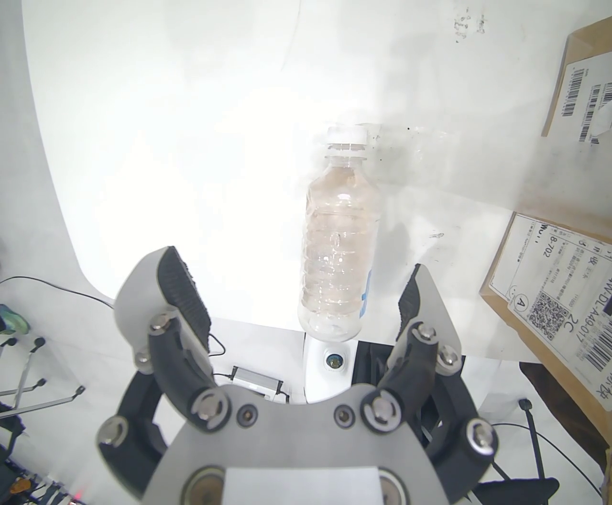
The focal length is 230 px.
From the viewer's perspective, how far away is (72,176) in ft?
0.796

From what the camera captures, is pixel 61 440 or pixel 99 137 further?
pixel 61 440

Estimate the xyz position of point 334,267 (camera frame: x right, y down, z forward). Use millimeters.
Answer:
(31, 10, 186)

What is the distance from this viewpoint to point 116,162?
23.0cm

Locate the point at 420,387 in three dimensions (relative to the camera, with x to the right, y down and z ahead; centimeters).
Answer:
(3.8, 4.1, 6.8)

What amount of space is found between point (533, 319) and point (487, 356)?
0.142m

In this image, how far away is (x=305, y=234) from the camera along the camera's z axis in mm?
199

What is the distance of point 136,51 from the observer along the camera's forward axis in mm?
184

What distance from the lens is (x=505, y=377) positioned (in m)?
1.059

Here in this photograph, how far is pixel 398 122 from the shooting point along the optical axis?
18.4cm

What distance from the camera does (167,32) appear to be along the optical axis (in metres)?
0.175

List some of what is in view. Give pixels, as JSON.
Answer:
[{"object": "clear plastic bottle", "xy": [341, 238]}]

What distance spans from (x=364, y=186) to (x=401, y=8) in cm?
13.2

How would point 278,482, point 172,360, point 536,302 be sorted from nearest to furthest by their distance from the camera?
point 278,482 → point 172,360 → point 536,302

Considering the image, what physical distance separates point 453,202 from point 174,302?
0.234 metres

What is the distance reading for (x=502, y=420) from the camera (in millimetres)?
1174

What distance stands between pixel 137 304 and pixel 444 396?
116 millimetres

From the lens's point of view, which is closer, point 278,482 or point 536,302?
point 278,482
